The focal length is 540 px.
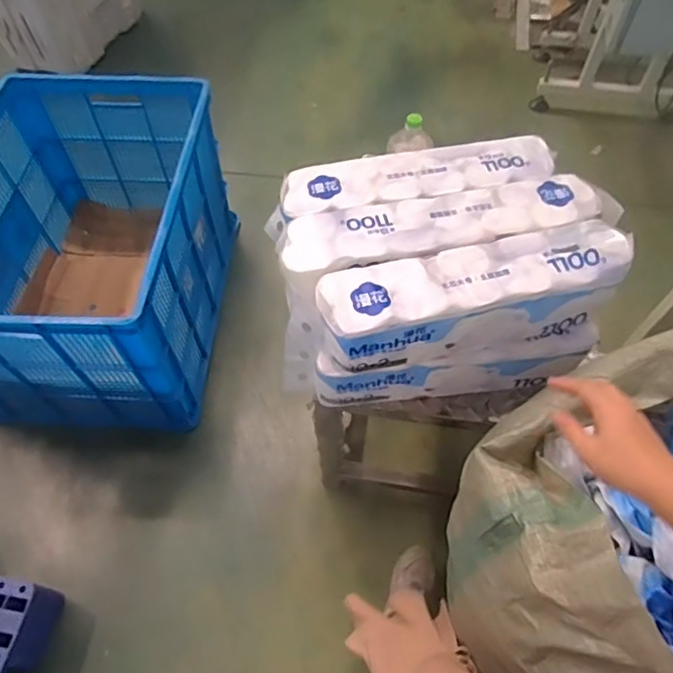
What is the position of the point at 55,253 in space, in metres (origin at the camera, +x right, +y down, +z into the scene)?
(-0.865, -0.257, 1.664)

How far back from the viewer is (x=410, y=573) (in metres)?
1.134

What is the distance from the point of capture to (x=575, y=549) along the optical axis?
24.49 inches

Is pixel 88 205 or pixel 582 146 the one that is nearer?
pixel 88 205

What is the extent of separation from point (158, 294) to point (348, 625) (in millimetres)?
824

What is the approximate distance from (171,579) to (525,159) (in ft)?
3.670

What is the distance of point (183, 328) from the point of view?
4.365 feet

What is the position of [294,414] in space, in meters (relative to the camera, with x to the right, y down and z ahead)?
(-0.110, 0.205, 1.410)

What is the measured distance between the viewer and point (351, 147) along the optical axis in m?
2.174

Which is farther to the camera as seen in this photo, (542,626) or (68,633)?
(68,633)

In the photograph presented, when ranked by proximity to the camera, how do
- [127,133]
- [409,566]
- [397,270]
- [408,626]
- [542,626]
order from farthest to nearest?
[127,133]
[409,566]
[408,626]
[397,270]
[542,626]

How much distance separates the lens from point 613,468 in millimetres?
458

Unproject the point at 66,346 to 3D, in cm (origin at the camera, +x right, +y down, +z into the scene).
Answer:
(-55.5, 2.1, 111.0)

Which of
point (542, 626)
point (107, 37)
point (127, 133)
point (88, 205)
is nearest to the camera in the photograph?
point (542, 626)

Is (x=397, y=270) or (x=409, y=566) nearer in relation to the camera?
(x=397, y=270)

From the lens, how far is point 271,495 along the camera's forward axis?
1.315 m

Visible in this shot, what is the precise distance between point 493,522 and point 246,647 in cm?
71.5

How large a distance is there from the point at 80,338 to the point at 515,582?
2.974 feet

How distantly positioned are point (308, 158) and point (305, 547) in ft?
4.949

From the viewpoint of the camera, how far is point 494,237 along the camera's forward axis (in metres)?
0.788

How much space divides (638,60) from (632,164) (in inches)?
20.67

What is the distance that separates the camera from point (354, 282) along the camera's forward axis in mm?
751

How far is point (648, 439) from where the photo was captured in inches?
18.14
